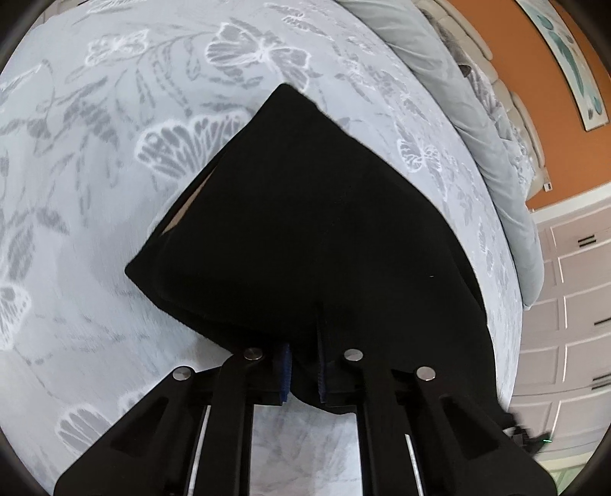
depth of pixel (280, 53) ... 8 inches
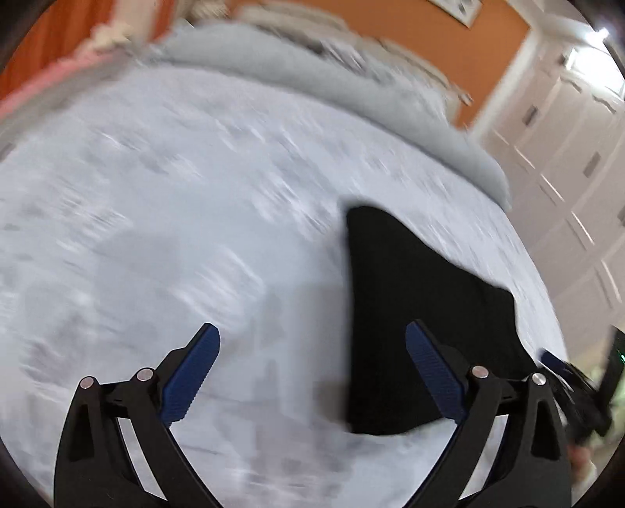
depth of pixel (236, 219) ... 10 inches
